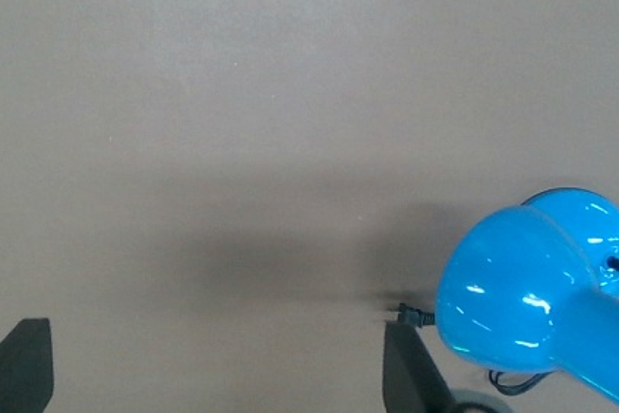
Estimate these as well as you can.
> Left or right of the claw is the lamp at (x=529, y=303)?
Right.
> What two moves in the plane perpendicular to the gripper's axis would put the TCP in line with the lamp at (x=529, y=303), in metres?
Right: 0.178 m / down: 0.069 m.
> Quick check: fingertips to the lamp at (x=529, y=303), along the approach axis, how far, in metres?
Roughly 0.175 m.
